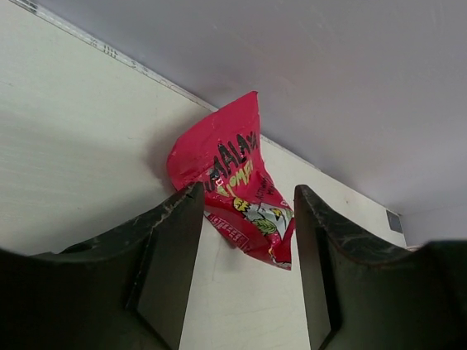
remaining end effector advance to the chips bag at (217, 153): 3 centimeters
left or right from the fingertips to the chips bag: Left
